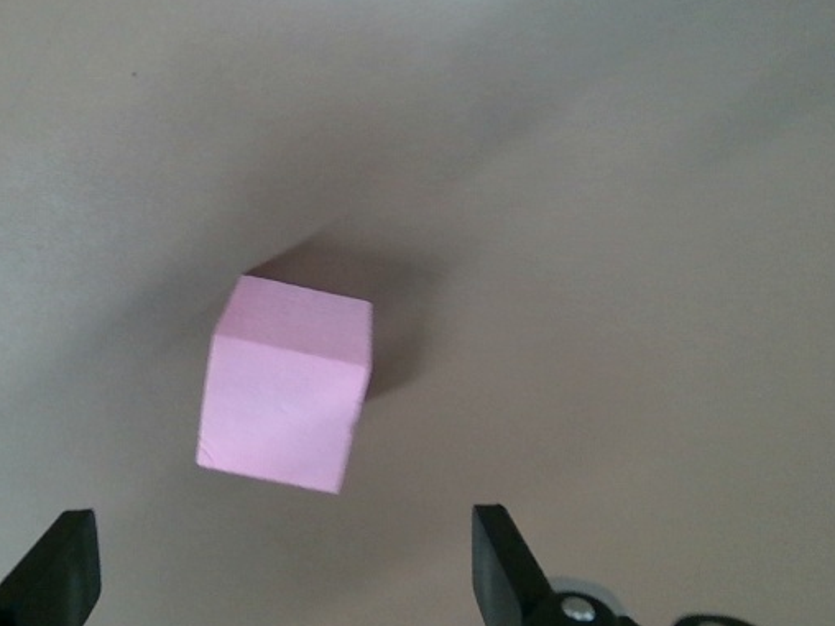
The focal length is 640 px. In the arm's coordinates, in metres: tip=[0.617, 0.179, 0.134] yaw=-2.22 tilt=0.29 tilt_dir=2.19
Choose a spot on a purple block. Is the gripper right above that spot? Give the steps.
Purple block: at (290, 359)
Going straight down, the gripper lands at: (314, 375)
Gap right in the picture ~ -0.008 m
Gap up in the picture ~ 0.006 m
Picture right, in the arm's axes = (cos(yaw), sin(yaw)) = (cos(-2.22), sin(-2.22)) = (-0.605, -0.797)
Picture up, in the arm's axes = (-sin(yaw), cos(yaw)) = (0.797, -0.605)
Move = gap right * picture right + gap up * picture up = -0.008 * (-0.605, -0.797) + 0.006 * (0.797, -0.605) = (0.010, 0.003) m
Target = tip + move = (0.617, 0.179) + (0.010, 0.003) = (0.627, 0.182) m
Length of the move = sqrt(0.010**2 + 0.003**2) = 0.010 m
Lined up (within 0.02 m)? 0.010 < 0.02, so yes
